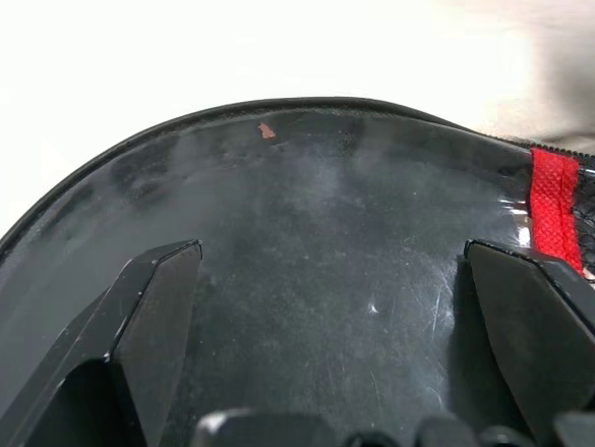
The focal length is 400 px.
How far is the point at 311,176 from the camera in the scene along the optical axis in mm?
123

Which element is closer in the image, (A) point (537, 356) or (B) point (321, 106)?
(A) point (537, 356)

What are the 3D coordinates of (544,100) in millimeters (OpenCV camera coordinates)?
(94, -47, 150)

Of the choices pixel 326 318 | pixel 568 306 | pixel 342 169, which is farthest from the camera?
pixel 342 169

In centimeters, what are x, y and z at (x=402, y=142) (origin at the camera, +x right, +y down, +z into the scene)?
(3.2, -2.5, 12.2)

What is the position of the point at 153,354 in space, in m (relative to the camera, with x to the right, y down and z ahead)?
(-0.025, 0.023, 0.069)

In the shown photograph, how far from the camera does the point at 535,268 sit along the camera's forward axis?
74mm

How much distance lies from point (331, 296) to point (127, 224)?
0.07m

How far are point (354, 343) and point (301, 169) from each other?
0.181 ft

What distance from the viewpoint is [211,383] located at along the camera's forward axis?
94 millimetres

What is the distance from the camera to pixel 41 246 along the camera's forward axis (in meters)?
0.12

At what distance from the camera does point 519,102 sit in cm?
15.1

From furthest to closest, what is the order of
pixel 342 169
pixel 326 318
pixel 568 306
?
pixel 342 169
pixel 326 318
pixel 568 306

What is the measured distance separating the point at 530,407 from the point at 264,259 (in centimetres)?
6.8

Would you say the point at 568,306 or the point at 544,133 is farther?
the point at 544,133

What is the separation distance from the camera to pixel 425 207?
0.11m

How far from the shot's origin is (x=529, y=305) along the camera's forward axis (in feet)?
0.24

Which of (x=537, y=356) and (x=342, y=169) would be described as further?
(x=342, y=169)

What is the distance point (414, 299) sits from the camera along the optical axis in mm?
101

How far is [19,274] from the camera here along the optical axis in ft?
0.37

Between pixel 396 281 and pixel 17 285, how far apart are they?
10.4 centimetres

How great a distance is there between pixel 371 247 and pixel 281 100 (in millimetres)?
60

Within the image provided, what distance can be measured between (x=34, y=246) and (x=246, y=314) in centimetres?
6.8
